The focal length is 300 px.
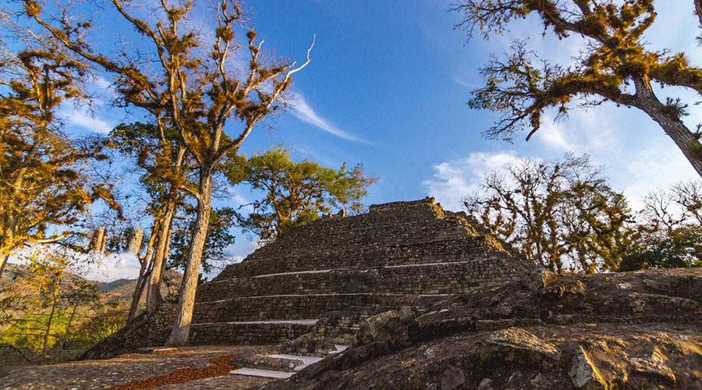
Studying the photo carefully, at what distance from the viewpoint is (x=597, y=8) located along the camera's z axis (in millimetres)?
9398

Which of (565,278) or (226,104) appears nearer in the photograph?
(565,278)

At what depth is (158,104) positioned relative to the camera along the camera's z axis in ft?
40.8

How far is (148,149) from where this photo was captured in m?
16.3

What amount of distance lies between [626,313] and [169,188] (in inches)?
697

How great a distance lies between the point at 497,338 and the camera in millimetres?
1768

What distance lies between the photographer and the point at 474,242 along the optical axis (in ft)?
42.7

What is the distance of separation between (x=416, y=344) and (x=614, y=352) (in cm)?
123

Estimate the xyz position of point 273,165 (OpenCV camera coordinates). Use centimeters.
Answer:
(-700, -264, 2708)

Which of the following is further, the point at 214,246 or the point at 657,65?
the point at 214,246

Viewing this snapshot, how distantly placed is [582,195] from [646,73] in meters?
14.5

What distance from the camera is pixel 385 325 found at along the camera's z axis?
333 centimetres

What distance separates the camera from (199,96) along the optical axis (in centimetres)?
1372

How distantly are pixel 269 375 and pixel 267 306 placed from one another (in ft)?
25.6

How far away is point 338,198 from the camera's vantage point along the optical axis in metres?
30.2

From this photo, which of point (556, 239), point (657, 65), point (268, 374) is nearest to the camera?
point (268, 374)

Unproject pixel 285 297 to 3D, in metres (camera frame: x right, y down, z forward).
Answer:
(-2.87, 4.47, 13.09)

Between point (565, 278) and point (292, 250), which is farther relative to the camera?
point (292, 250)

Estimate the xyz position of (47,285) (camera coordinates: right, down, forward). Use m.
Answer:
(-11.53, 3.42, 11.40)

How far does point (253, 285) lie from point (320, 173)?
47.6 ft

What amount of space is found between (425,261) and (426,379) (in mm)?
12104

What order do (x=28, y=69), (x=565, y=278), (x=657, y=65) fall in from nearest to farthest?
(x=565, y=278), (x=657, y=65), (x=28, y=69)

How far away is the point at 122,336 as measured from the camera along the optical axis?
1271 centimetres
